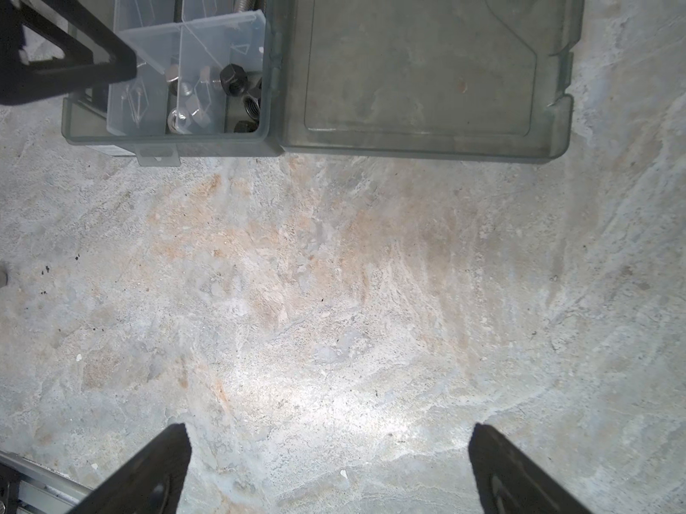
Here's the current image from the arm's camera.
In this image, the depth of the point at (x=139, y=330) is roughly 11.2in.
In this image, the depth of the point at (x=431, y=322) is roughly 8.9in.
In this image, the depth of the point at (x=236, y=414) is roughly 10.1in.
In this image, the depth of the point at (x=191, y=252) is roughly 10.8in.
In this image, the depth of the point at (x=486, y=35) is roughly 9.1in.
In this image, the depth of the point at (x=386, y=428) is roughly 9.0in.
